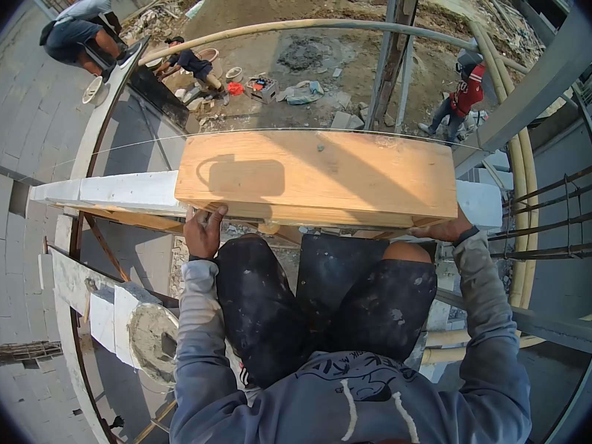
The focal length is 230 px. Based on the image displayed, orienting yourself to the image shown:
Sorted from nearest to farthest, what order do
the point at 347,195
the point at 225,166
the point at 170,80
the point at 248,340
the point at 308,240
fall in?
the point at 347,195 → the point at 225,166 → the point at 248,340 → the point at 308,240 → the point at 170,80

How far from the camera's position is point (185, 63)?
82.74 inches

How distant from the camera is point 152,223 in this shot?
166.7cm

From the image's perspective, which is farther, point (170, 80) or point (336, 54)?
point (170, 80)

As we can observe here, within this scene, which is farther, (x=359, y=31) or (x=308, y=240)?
(x=359, y=31)

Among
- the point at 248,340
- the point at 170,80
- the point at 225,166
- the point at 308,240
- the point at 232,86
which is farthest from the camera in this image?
the point at 170,80

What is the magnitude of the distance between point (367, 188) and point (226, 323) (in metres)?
0.351

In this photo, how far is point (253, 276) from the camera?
1.333 ft

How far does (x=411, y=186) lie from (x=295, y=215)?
8.69 inches

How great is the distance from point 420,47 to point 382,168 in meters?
4.620

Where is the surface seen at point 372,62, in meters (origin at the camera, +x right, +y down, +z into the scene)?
(1.283, -2.663, 2.970)

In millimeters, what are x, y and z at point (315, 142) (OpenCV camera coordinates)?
(27, -110, 301)

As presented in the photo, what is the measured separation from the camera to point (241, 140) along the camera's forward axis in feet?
1.038

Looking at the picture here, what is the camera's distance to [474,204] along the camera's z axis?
393 millimetres

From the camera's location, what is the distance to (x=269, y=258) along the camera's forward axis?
0.445 metres

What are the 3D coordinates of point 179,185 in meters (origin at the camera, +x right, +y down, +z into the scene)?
(-0.185, -0.057, 0.324)

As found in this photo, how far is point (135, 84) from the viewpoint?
171.0 centimetres

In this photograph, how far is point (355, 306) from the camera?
40.6 centimetres

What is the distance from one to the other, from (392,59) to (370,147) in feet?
4.835

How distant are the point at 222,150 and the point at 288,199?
130 mm

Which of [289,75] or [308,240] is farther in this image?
[289,75]

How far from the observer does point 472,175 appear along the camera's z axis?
1862 mm

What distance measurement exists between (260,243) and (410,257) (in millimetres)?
282
